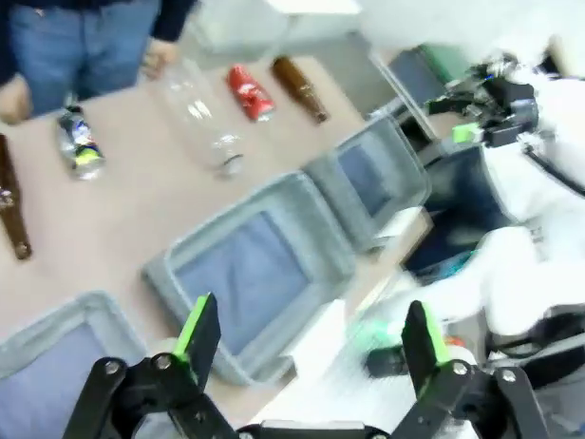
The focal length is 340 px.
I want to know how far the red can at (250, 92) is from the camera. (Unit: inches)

I'd say 26.6 inches.

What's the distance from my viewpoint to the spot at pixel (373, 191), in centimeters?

The depth is 82.9 centimeters.

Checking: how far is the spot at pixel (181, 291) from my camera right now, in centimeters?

Depth: 37.9 centimeters.

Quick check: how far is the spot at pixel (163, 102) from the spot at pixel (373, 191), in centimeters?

It comes to 52.3 centimeters.

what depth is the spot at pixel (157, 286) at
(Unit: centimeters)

Estimated at 42.8 centimeters.

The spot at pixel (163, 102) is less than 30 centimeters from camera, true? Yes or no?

No.

